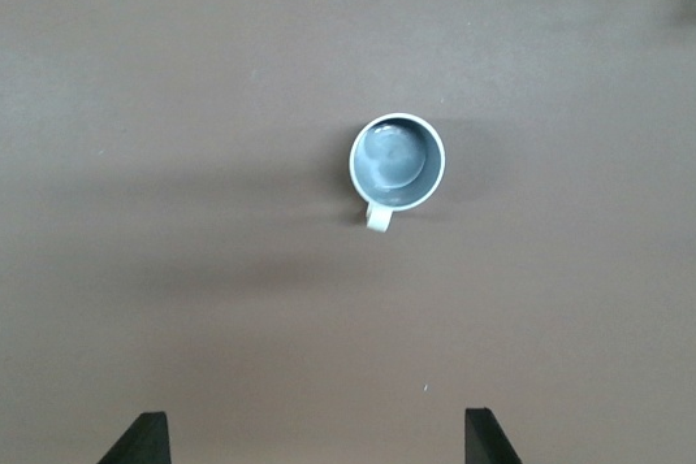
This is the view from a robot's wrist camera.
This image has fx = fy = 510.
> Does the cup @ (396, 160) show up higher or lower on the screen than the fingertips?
higher
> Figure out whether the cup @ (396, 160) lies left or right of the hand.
right
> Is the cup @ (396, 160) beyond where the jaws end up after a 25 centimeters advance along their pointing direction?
yes
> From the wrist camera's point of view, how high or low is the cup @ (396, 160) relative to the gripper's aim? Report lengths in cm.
up: 9.4 centimeters
